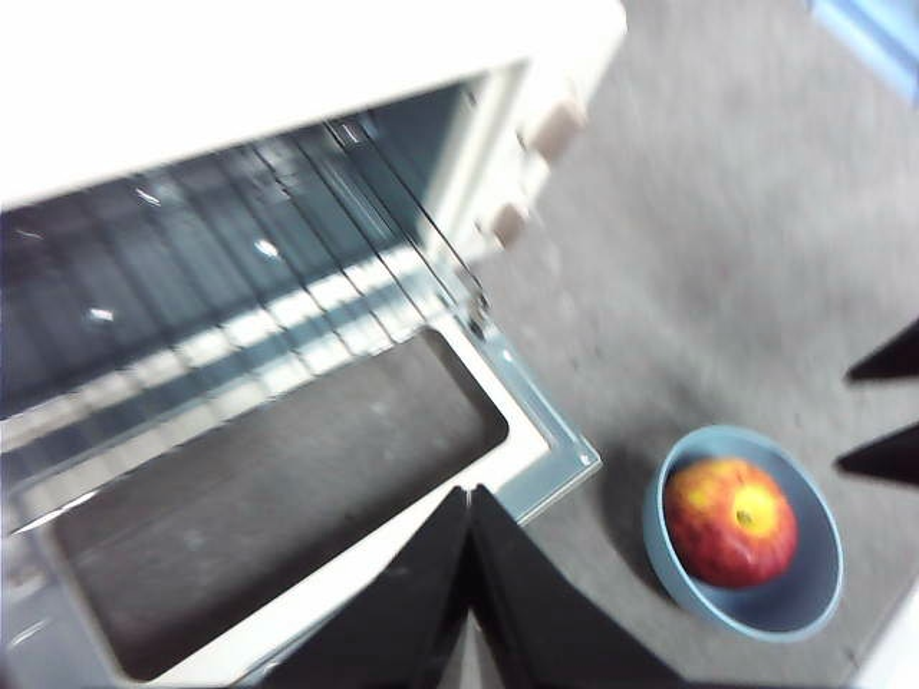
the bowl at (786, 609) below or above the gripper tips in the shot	below
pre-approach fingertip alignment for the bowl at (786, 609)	18.5 cm right / 21.1 cm down
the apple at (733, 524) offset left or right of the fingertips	15.1 cm right
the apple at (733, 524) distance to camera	37.8 cm
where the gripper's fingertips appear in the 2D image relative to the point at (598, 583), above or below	above
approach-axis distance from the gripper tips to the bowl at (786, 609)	20.3 cm
